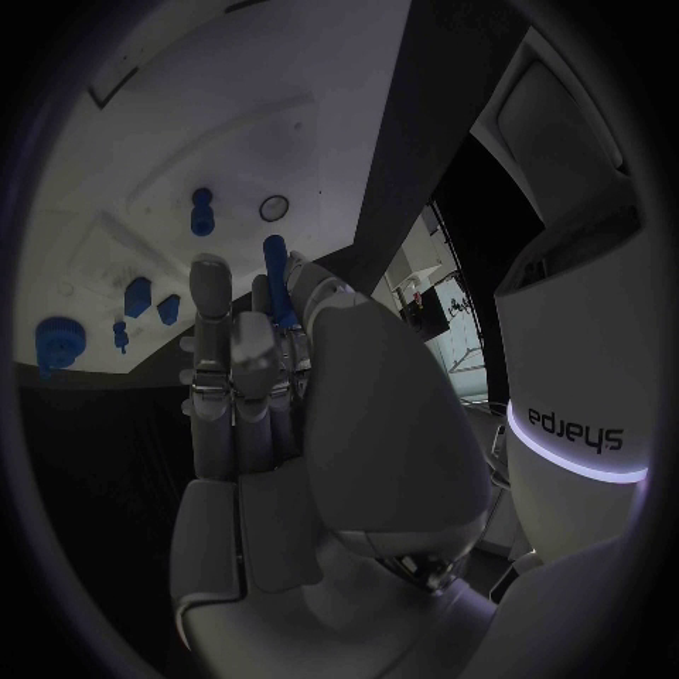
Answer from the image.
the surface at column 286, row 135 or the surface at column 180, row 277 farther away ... the surface at column 180, row 277
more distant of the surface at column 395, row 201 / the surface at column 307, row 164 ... the surface at column 395, row 201
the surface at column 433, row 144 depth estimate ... 4.9 inches
